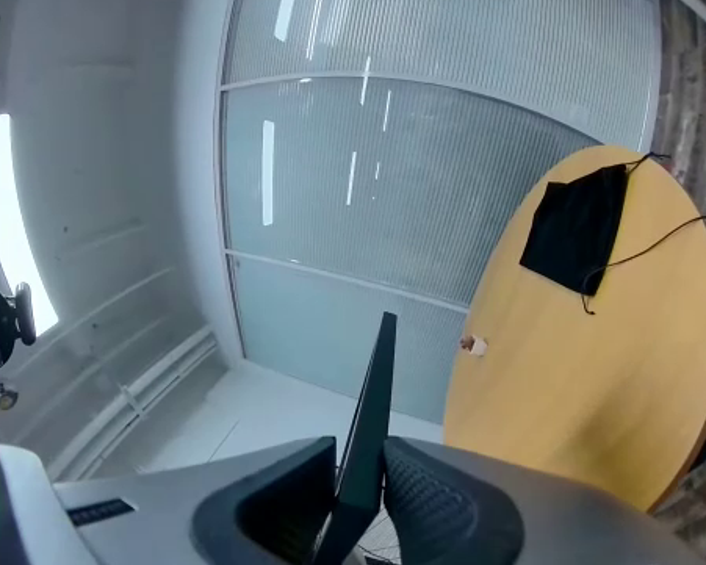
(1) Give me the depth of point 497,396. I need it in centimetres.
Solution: 51.0 centimeters
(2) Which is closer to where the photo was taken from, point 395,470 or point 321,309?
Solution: Point 395,470
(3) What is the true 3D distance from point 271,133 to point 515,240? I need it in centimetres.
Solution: 140.8 centimeters
